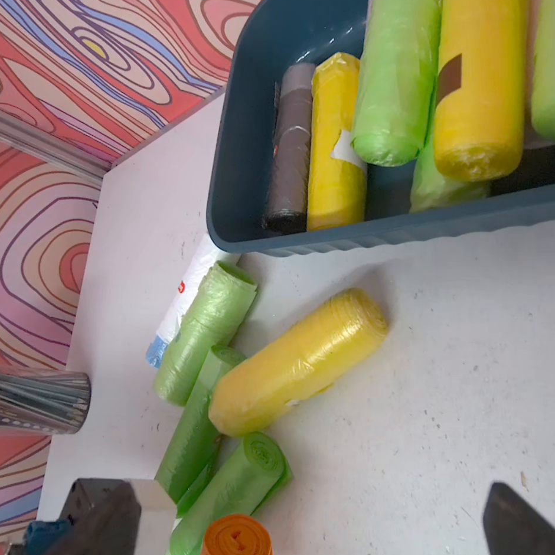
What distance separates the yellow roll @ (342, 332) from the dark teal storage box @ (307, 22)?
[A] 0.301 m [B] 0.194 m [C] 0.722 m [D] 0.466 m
A
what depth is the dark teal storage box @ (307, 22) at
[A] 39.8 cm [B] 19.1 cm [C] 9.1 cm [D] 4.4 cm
A
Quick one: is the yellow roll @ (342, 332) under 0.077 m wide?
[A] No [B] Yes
B
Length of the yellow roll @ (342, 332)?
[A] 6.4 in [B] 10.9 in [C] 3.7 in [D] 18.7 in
A
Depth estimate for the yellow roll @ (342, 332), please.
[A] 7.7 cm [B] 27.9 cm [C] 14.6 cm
B
